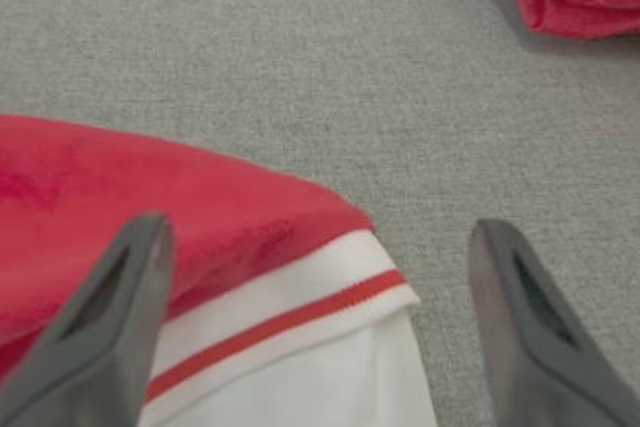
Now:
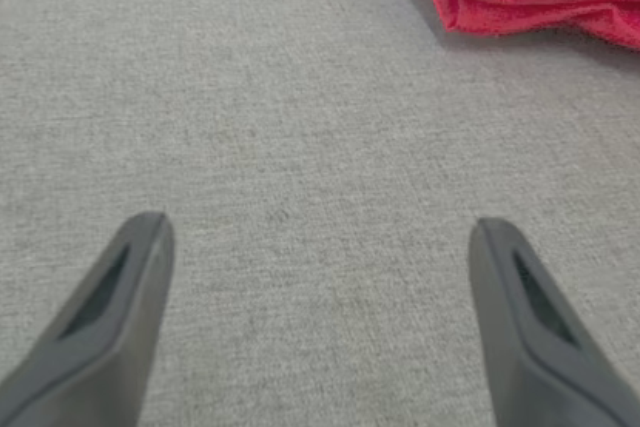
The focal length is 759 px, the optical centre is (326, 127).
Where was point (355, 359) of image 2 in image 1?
[432, 375]
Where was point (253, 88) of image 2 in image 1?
[328, 80]
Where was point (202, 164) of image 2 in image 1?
[275, 156]
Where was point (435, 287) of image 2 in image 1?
hidden
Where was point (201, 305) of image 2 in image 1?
hidden
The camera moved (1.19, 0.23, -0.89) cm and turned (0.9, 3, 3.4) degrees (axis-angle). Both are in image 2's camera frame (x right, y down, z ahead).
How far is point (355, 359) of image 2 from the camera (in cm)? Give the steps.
In image 1: (432, 375)
Lens distortion: small
Corrected for the turn = (432, 375) rotated by (-0.9, -3, -3.4) degrees = (407, 381)
Parallax in x = 407 - 355 = 52 px
Pixels from centre = 407 - 326 = 81 px
Depth = (focal length * move right - pixels from centre * move ahead) / parallax = (759 * 1.19 - 81 * (-0.89)) / 52 = (903.21 - (-72.09)) / 52 = 975.3 / 52 = 18.8 cm
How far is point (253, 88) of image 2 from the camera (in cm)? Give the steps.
In image 1: (328, 80)
Lens distortion: small
Corrected for the turn = (328, 80) rotated by (-0.9, -3, -3.4) degrees = (286, 93)
Parallax in x = 286 - 253 = 33 px
Pixels from centre = 286 - 326 = -40 px
Depth = (focal length * move right - pixels from centre * move ahead) / parallax = (759 * 1.19 - (-40) * (-0.89)) / 33 = (903.21 - 35.6) / 33 = 867.61 / 33 = 26.3 cm
